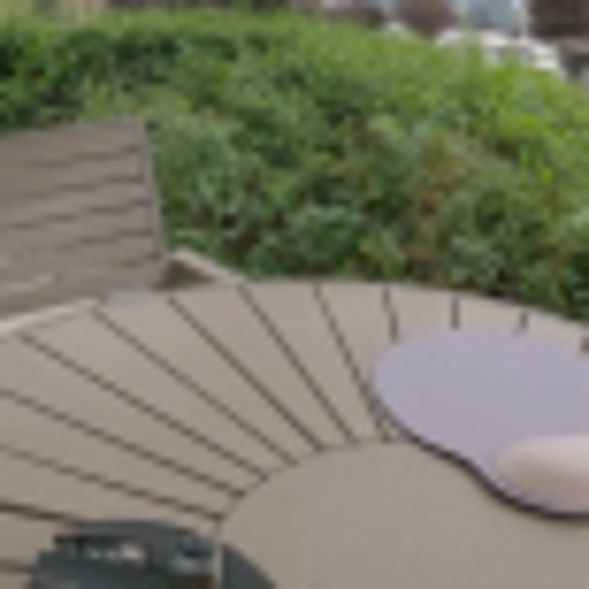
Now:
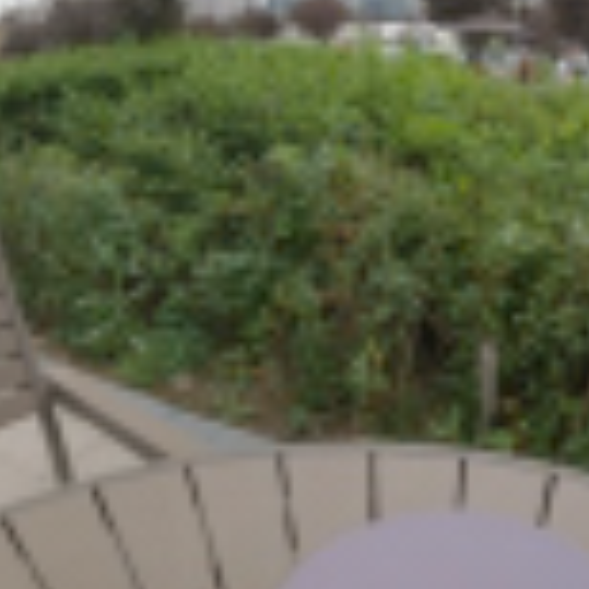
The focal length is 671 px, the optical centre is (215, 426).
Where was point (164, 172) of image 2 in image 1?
[270, 128]
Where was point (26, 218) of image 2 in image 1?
hidden
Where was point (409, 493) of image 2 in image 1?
[481, 324]
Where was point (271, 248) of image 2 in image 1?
[363, 207]
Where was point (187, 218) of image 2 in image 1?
[287, 172]
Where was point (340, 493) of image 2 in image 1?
[428, 316]
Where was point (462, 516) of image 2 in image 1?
[520, 340]
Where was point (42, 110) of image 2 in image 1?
[155, 60]
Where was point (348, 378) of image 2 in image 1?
hidden
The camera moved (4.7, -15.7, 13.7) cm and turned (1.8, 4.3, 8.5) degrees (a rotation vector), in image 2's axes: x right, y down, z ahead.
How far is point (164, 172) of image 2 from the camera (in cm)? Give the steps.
Same point in image 1: (270, 128)
Lens distortion: too large to triangulate
Depth by eye: about 237.4 cm
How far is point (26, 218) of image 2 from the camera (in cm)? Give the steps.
Same point in image 1: hidden, so can't triangulate
Depth by eye: about 239.6 cm
